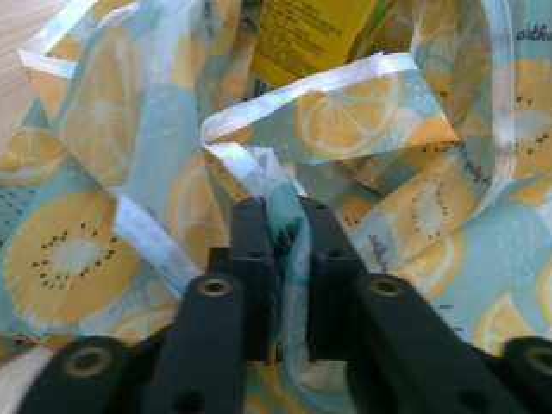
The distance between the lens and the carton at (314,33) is 14.7 cm.
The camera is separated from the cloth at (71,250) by 13.0 cm.
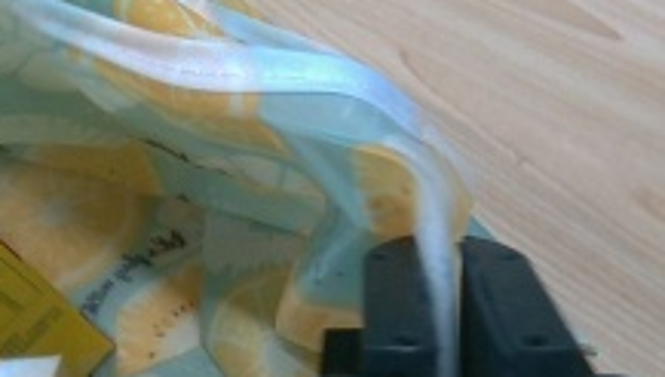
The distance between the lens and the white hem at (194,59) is 12.9 cm.
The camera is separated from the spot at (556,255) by 18.4 cm.
